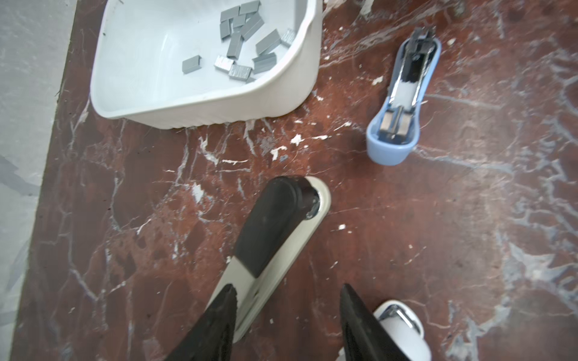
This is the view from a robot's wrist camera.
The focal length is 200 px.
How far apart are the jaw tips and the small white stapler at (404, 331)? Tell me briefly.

About 0.073 m.

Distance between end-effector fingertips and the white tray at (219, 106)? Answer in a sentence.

Distance is 0.134 m.

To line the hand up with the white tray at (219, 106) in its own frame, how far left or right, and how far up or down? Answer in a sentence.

To center the white tray at (219, 106) on the tool axis, the gripper moves 0.052 m left and 0.064 m up.

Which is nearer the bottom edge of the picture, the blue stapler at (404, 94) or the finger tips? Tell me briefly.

The finger tips are closer to the bottom edge than the blue stapler at (404, 94).

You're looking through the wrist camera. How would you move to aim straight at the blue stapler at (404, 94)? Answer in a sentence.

The move is 0.086 m right and 0.073 m up.

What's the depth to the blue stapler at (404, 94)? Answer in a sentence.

I'd say 0.146 m.

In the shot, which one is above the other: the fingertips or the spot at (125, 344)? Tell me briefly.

In the shot, the fingertips are above the spot at (125, 344).

